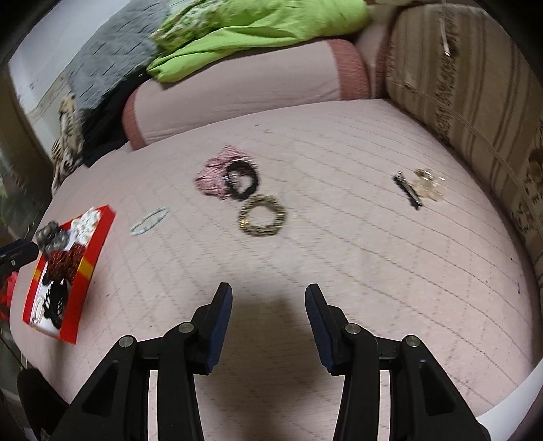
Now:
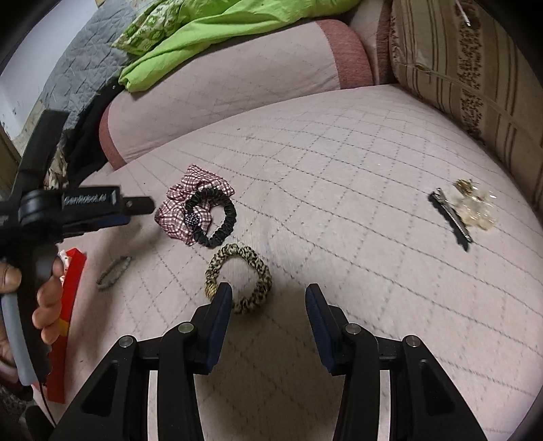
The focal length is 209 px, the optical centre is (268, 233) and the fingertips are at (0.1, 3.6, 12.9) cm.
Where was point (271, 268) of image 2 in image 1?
[285, 209]
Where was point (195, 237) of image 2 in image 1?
[229, 192]
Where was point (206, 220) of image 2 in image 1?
[238, 181]
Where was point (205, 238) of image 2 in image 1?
[237, 193]
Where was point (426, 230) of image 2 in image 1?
[389, 196]
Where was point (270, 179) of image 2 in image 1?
[284, 160]
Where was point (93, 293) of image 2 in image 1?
[125, 239]
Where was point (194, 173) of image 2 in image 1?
[229, 151]
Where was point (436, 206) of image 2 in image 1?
[398, 183]
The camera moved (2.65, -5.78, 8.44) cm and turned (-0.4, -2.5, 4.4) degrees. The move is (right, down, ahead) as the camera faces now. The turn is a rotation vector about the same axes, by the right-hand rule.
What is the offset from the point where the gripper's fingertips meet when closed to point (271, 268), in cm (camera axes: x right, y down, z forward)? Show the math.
In image 1: (285, 209)
Lens distortion: small
Corrected for the turn = (285, 209) rotated by (0.4, 2.5, -4.4) degrees = (292, 206)
Parallax in y = 206 - 268 = -62 px
Pixels from centre = 206 - 233 = -27 px
Depth = (focal length * move down - pixels from centre * move ahead) / parallax = (209 * (-5.78) - (-27) * 8.44) / (-62) = (-1208.02 - (-227.88)) / (-62) = -980.14 / (-62) = 15.8 cm
Right of the camera = (x - centre x) * depth / focal length = (271 - 268) * 15.8 / 209 = 0.2 cm
Down from the camera = (y - centre y) * depth / focal length = (268 - 233) * 15.8 / 209 = 2.6 cm
From the fingertips = (right, down, depth) - fingertips = (0.2, 2.6, 15.8) - (0.1, 3.6, 12.9) = (0.1, -1.0, 2.9) cm
Between the fingers? no
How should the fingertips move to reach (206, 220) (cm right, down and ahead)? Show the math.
In image 1: (238, 181)
Lens distortion: small
Corrected for the turn = (238, 181) rotated by (0.4, 2.5, -4.4) degrees = (243, 182)
Parallax in y = 182 - 220 = -38 px
Pixels from centre = 182 - 233 = -51 px
Depth = (focal length * move down - pixels from centre * move ahead) / parallax = (209 * (-5.78) - (-51) * 8.44) / (-38) = (-1208.02 - (-430.44)) / (-38) = -777.58 / (-38) = 20.5 cm
Right of the camera: about -6.3 cm
Down from the camera: about -1.4 cm
From the fingertips = (right, down, depth) - fingertips = (-6.3, -1.4, 20.5) - (0.1, 3.6, 12.9) = (-6.4, -5.0, 7.6) cm
Between the fingers? no
